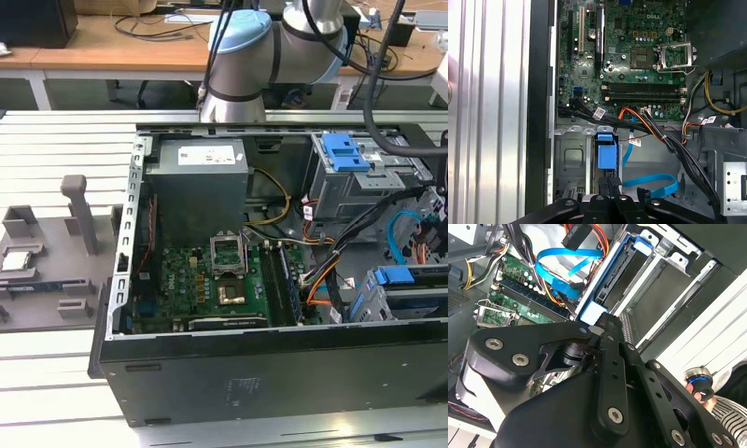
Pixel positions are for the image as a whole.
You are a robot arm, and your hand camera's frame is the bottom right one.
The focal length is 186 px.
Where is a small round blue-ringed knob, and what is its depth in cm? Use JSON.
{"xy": [698, 380], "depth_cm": 41.8}
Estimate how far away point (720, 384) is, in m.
0.68
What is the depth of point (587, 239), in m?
0.31
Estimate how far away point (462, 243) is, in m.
0.21
